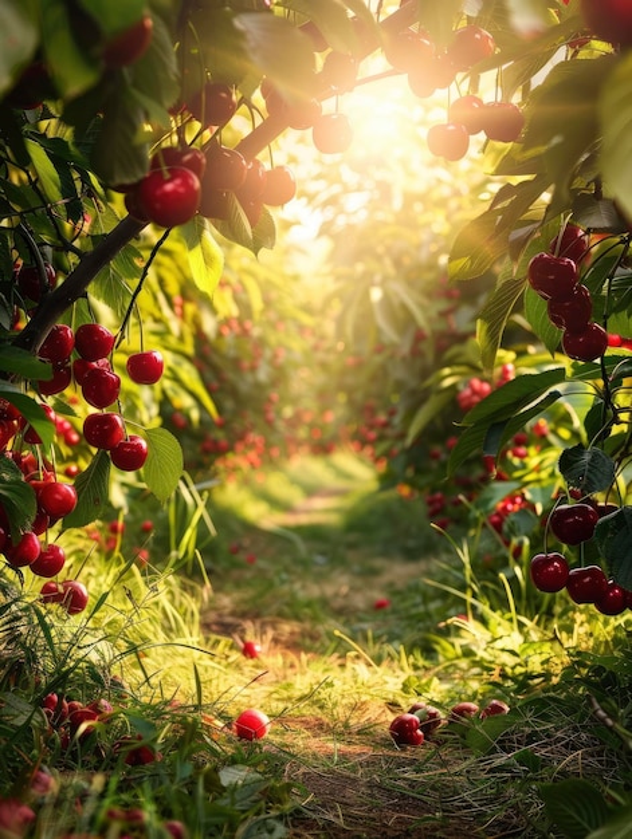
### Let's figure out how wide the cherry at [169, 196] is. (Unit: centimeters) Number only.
2.4

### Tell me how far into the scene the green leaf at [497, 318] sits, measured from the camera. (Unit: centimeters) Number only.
62.4

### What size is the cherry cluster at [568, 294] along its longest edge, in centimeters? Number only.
5.9

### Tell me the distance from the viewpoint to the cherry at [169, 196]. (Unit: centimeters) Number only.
46.4

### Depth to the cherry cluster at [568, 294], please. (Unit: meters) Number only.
0.553

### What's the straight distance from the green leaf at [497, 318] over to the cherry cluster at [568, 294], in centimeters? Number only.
7.4

